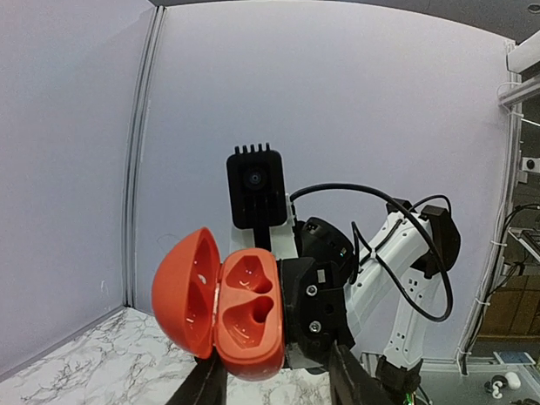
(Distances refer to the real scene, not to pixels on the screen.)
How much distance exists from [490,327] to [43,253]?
3190 mm

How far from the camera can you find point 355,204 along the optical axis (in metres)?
0.677

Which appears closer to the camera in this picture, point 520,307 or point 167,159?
point 167,159

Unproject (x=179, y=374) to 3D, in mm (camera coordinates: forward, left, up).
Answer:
(548, 199, -376)

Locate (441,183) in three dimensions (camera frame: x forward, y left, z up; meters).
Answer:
(0.625, -0.411, 0.047)

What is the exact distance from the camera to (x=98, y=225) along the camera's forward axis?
71.5cm

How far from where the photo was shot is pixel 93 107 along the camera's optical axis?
2.078ft

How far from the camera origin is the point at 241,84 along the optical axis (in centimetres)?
72.3

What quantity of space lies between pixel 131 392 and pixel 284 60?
32.88 inches

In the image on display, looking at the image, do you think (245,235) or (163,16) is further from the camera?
(163,16)

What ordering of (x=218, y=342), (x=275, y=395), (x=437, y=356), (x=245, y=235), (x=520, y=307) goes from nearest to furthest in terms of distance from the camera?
(x=218, y=342)
(x=245, y=235)
(x=275, y=395)
(x=437, y=356)
(x=520, y=307)

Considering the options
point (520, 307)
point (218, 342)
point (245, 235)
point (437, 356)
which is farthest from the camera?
point (520, 307)

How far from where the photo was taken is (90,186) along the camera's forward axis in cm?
66.7

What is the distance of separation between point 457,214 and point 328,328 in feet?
2.032

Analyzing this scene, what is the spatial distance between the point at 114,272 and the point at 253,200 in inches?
30.89

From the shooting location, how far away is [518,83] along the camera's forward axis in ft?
1.673

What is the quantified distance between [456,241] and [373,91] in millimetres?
421

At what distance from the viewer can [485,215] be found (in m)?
0.602

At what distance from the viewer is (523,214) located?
21.23 inches

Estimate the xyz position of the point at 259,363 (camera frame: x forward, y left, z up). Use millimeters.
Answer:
(77, 3, -47)

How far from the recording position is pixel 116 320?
704 mm

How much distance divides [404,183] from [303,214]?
0.257m

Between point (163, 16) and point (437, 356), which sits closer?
point (437, 356)
